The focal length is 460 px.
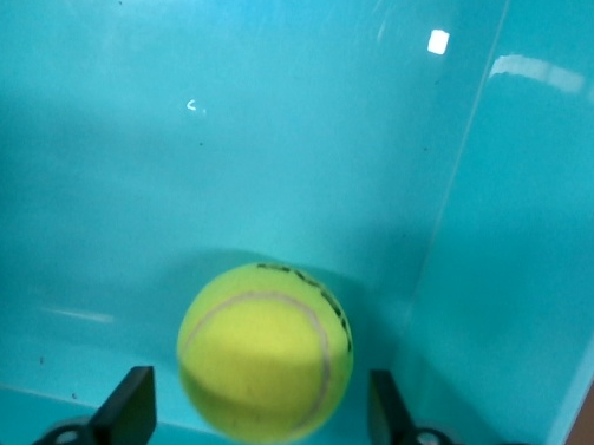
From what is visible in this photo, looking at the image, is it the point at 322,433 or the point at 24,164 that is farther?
the point at 322,433

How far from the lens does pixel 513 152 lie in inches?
5.97

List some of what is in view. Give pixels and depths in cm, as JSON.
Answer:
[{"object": "blue bin", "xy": [151, 113], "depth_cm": 18.4}, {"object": "tennis ball", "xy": [265, 352], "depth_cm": 14.9}]

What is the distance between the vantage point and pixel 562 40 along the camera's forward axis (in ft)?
0.45

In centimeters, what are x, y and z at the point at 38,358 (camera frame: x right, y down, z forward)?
(-12.0, 6.3, 21.0)

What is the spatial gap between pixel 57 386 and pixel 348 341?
0.14m

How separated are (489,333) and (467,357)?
0.55 inches

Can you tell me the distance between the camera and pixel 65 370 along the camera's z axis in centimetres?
21.1

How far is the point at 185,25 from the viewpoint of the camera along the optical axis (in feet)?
0.58

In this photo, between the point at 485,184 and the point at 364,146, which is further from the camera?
the point at 364,146

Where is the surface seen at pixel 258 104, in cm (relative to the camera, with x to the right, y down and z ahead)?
(-1.6, -4.7, 18.2)

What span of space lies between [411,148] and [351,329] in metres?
0.08

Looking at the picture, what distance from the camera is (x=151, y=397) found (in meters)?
0.15

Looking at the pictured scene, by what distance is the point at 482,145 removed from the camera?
17.1cm

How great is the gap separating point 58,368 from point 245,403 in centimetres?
11.1

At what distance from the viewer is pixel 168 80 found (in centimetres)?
18.1

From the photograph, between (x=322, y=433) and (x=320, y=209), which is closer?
(x=320, y=209)

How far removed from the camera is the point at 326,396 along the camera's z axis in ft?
0.50
